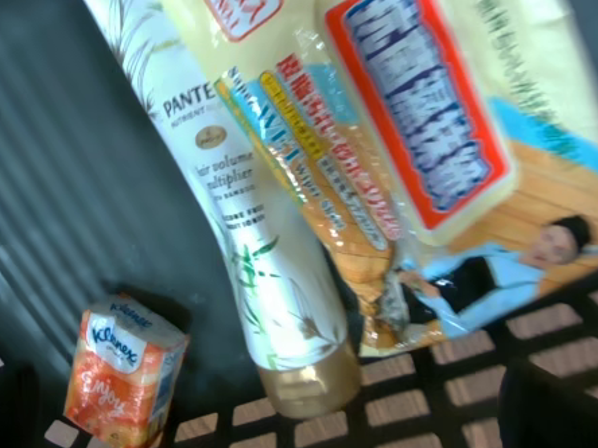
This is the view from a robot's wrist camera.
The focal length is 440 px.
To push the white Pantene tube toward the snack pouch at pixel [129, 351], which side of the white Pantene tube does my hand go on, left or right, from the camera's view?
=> Right
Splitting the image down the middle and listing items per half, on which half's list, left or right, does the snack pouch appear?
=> Left
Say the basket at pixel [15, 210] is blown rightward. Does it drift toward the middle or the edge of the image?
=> The middle
